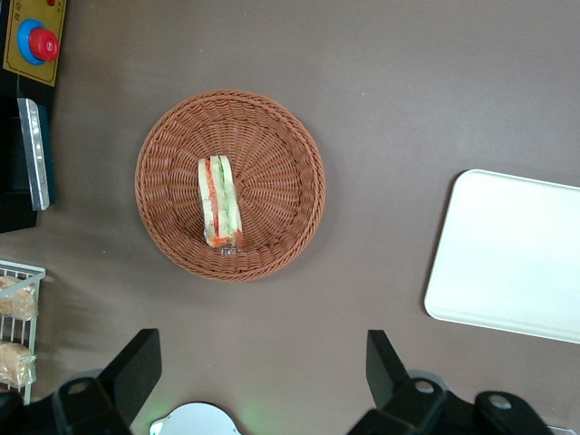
To bring the sandwich to the tray at [507, 256], is the motion to the right or to the left in the image? right
Which horizontal direction in the frame leads the basket at [276, 186] to the tray at [507, 256]? right
Is the width of the basket at [276, 186] small enough for fingers that open to 200 millimetres? Return a boolean. false
Up or down in the image: which way must the basket at [276, 186] move to reach the tray at [507, 256]? down
